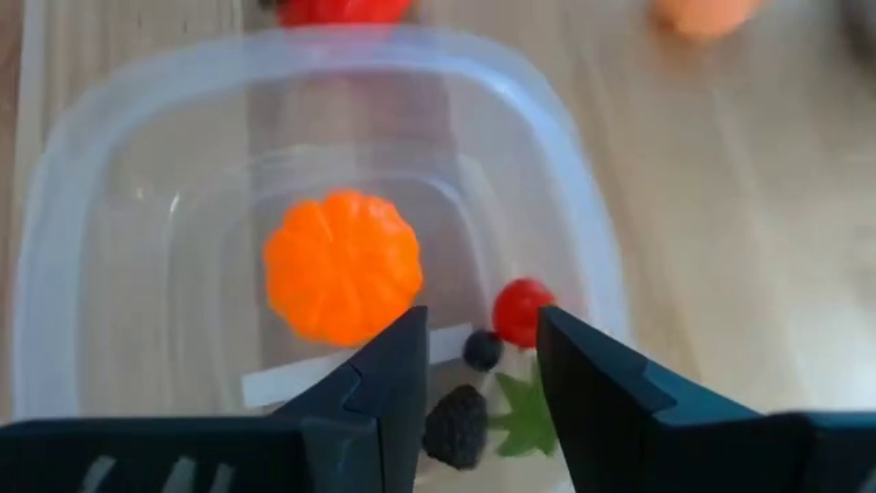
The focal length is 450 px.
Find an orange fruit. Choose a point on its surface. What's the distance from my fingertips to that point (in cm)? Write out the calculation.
Where the fingertips would meet: at (489, 325), depth ≈ 10.9 cm
Orange fruit: at (342, 267), depth ≈ 14.0 cm
Forward = object depth - fingertip depth = 14.0 - 10.9 = 3.1 cm
Right of the fingertips ≈ -4.3 cm
Down from the fingertips ≈ -1.3 cm
Straight-line distance = √(forward² + right² + down²) = √(3.1² + (-4.3)² + (-1.3)²) = 5.5 cm
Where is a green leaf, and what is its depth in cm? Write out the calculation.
Location: (527, 410)
Opposite edges: (507, 373), (528, 451)
Size in pixels = √((528 - 507)² + (451 - 373)²) = 81 px
True size ≈ 3.0 cm
Distance = focal length × true size / size in pixels = 450 × 3.0 / 81 = 16.7 cm
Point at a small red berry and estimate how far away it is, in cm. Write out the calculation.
Location: (520, 311)
Opposite edges: (507, 341), (534, 279)
Size in pixels = √((534 - 507)² + (341 - 279)²) = 68 px
True size ≈ 2.5 cm
Distance = focal length × true size / size in pixels = 450 × 2.5 / 68 = 16.5 cm
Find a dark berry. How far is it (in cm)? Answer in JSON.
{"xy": [456, 419], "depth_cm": 15.8}
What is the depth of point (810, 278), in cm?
21.1
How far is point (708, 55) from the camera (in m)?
0.23
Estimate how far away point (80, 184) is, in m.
0.17
